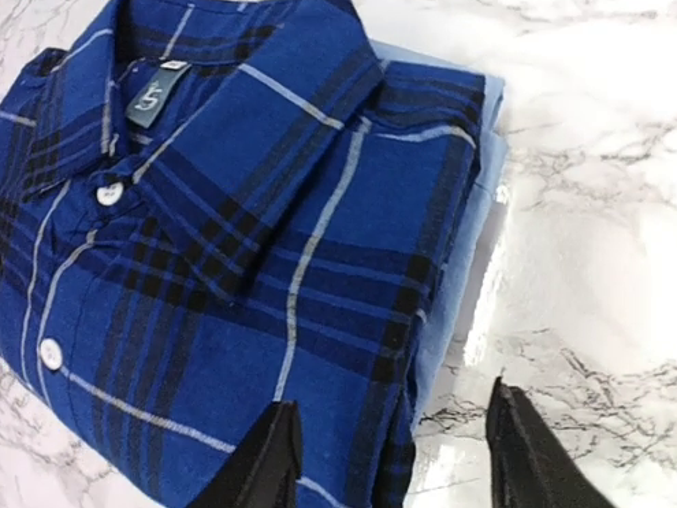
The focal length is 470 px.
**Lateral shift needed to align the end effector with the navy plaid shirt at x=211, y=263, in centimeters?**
About 5.6 cm left.

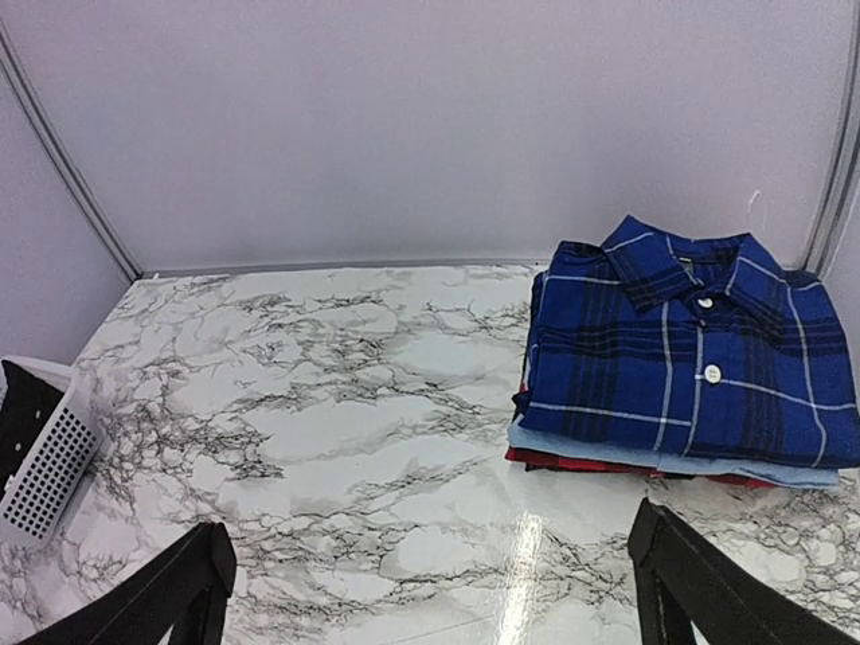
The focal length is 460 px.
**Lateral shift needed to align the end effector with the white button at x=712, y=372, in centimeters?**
About 19.9 cm right.

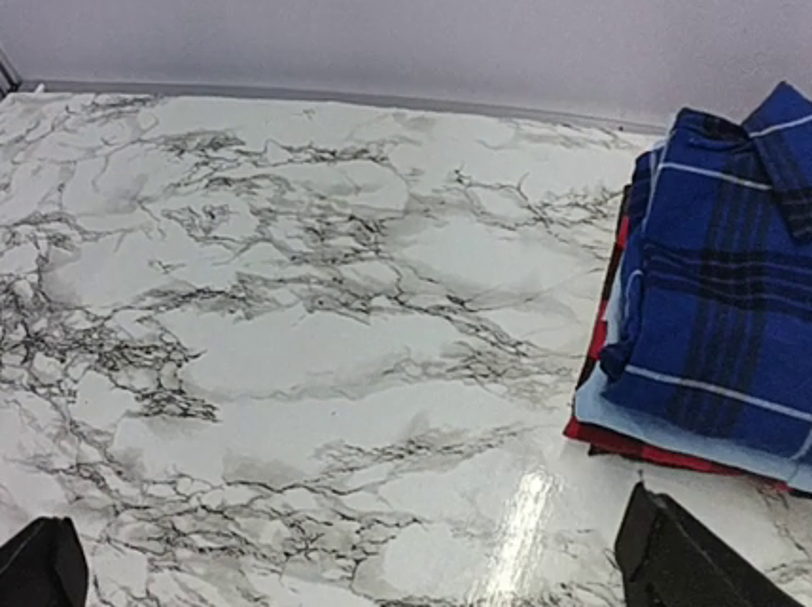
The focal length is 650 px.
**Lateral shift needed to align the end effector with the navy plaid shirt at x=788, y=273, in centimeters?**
About 21.7 cm right.

